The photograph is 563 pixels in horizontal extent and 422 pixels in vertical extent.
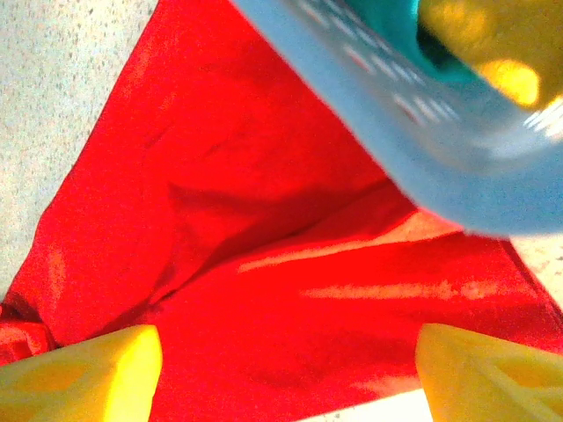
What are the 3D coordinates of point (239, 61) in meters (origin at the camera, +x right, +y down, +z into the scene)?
(-0.020, -0.073, 0.162)

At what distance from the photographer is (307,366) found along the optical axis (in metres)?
0.180

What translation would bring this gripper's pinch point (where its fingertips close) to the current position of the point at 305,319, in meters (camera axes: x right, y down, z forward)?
(0.010, 0.018, 0.080)

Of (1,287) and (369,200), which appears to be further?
(1,287)

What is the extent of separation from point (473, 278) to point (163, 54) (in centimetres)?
18.3

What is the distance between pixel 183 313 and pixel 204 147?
10.6 centimetres

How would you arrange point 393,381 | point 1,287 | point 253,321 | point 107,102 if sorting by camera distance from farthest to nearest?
point 1,287 → point 107,102 → point 253,321 → point 393,381

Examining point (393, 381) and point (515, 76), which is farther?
point (393, 381)

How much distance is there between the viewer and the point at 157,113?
0.198m

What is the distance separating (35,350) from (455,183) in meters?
0.431

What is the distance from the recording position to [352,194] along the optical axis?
0.476 ft

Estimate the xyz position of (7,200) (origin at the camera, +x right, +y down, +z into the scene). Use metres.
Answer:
(-0.297, -0.015, 0.367)

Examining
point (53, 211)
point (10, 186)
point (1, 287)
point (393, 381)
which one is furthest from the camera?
point (1, 287)

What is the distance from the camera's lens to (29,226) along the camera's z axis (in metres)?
0.348

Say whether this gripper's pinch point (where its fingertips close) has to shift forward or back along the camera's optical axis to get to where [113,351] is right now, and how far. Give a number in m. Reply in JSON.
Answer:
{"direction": "back", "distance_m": 0.018}

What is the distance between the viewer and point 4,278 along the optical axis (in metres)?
0.424

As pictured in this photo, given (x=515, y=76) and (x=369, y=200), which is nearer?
(x=515, y=76)

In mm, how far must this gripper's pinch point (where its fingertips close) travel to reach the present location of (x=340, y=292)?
69

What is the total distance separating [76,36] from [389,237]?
0.809 feet

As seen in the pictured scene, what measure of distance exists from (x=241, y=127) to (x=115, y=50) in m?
0.114

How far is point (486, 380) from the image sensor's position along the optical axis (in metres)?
0.063

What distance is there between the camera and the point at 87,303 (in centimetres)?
30.0

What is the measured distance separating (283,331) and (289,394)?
4.0 centimetres

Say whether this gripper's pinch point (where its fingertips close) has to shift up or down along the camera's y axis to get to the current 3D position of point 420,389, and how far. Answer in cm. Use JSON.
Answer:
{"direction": "down", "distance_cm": 4.2}

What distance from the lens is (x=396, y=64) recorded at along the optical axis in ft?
0.274

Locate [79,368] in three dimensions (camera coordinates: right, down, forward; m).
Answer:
(-0.042, 0.032, 0.070)

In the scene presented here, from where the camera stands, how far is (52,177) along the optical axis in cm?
29.8
